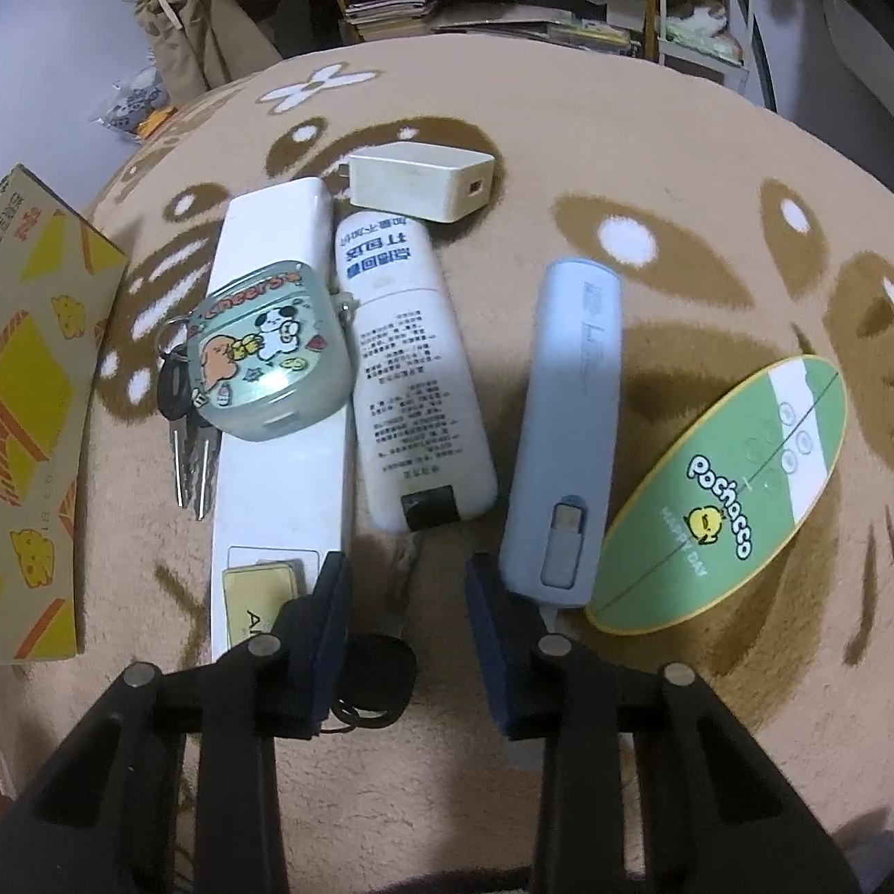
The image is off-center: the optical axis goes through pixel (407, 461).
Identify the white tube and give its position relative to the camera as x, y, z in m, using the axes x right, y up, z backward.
(0.001, 0.037, -0.134)
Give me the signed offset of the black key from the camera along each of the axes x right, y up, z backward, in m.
(-0.009, -0.061, -0.111)
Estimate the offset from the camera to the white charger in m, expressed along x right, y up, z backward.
(0.005, 0.103, -0.135)
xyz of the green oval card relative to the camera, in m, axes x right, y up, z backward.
(0.105, -0.012, -0.107)
